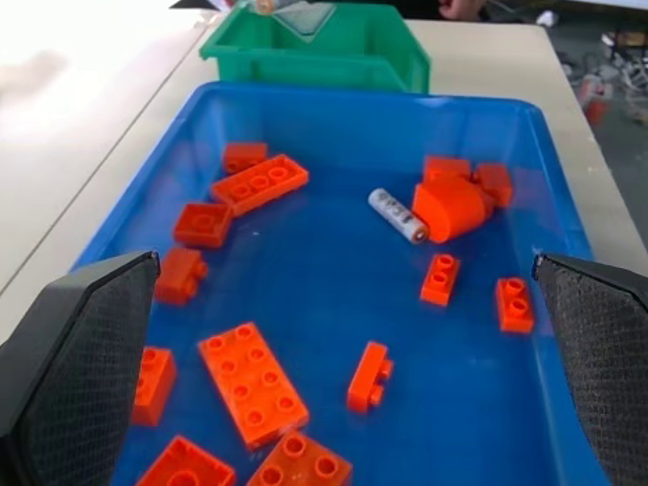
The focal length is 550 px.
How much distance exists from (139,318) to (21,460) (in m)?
0.036

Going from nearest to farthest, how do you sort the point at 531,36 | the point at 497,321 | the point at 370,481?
the point at 370,481 < the point at 497,321 < the point at 531,36

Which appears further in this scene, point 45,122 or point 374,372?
point 45,122

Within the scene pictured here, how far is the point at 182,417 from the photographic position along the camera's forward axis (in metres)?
0.247

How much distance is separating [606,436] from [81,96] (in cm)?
53.8

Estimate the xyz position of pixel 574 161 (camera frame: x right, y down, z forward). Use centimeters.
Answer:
(18.4, -6.0, 40.5)

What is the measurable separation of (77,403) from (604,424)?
7.3 centimetres

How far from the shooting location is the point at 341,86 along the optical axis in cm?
37.7

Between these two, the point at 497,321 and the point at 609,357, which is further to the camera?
the point at 497,321

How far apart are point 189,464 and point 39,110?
0.401m

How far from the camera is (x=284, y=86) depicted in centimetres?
38.4

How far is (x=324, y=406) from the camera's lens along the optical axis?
9.99 inches

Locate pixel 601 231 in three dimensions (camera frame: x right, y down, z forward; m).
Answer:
(0.170, -0.007, 0.340)

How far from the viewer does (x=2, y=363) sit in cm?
6.2

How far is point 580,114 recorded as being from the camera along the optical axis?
0.470m

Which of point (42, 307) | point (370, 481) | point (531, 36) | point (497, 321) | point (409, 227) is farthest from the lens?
point (531, 36)

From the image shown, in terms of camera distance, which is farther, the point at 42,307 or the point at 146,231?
the point at 146,231

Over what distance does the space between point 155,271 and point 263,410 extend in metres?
0.155

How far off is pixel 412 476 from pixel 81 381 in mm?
194

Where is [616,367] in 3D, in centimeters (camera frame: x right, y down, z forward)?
(4.1, 1.8, 7.9)

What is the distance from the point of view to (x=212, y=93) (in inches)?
15.26

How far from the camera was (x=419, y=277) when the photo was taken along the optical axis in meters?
0.317

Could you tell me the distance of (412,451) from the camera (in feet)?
0.784
